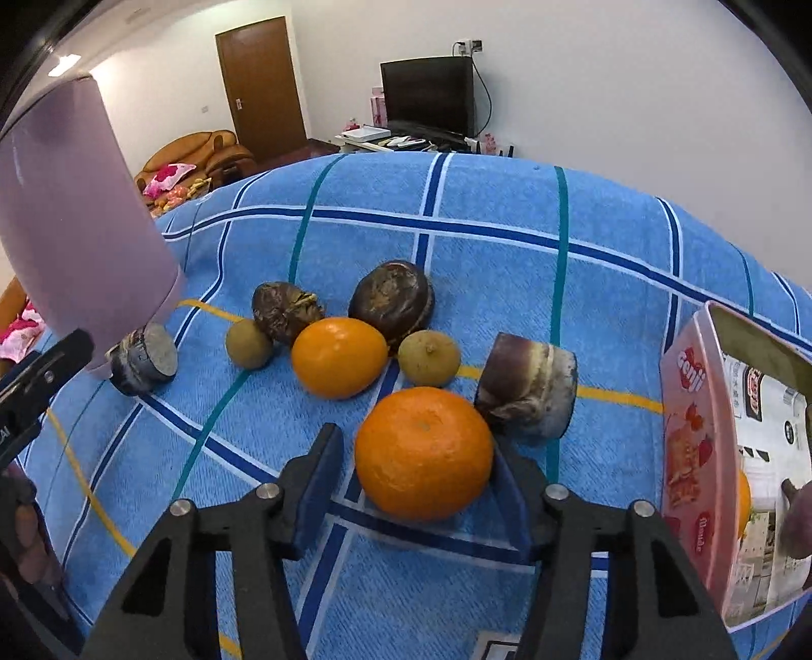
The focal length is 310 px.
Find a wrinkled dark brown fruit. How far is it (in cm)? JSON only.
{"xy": [287, 310], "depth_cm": 14.2}
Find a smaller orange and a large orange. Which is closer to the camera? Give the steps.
Smaller orange: pixel (339, 356), depth ≈ 12.5 cm
Large orange: pixel (424, 452), depth ≈ 8.8 cm
Compare the depths: 8.8 < 12.5
Closer: large orange
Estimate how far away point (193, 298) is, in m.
0.197
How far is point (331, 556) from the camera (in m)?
0.095
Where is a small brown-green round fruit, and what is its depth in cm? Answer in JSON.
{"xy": [249, 344], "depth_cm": 14.3}
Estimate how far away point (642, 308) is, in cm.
14.0
